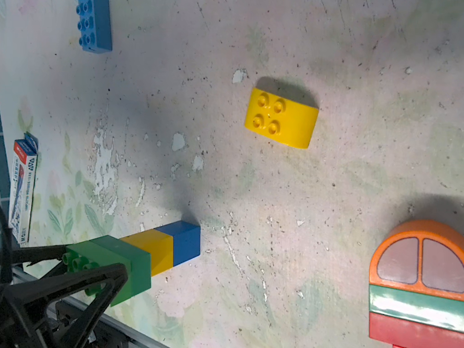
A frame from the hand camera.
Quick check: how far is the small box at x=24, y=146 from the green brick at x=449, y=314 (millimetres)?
650 mm
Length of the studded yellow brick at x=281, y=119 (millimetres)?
57 mm
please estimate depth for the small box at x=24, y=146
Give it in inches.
21.1 in
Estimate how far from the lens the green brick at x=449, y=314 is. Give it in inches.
7.3 in
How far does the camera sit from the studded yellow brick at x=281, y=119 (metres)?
0.244 m
